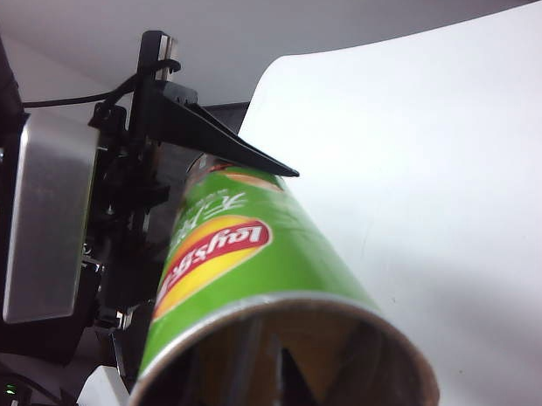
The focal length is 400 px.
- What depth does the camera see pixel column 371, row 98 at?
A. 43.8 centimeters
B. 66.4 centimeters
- A
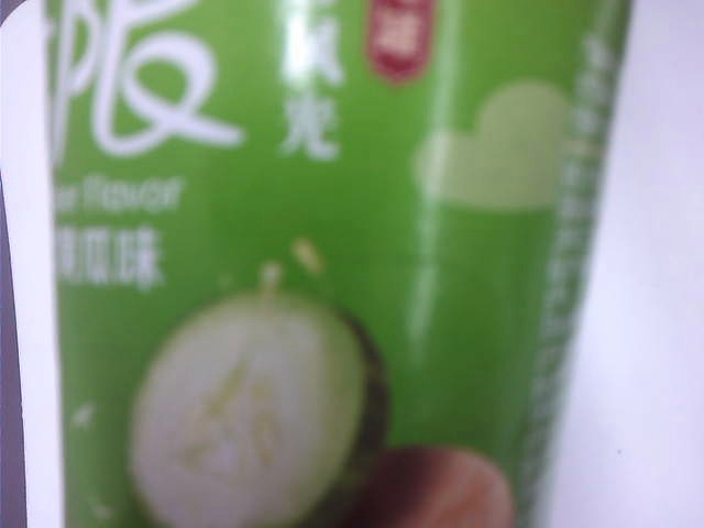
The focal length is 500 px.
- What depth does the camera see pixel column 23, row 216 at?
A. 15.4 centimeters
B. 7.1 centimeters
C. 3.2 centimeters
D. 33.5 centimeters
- D
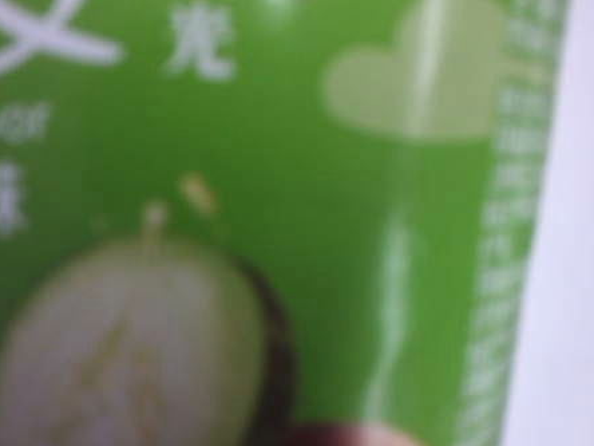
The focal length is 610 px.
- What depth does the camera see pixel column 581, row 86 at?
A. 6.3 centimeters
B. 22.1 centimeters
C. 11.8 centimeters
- B
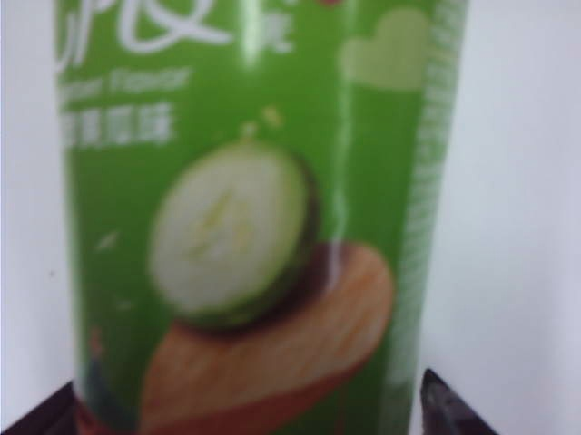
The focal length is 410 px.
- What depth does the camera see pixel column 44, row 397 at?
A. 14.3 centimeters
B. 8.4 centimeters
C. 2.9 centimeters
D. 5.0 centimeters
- A
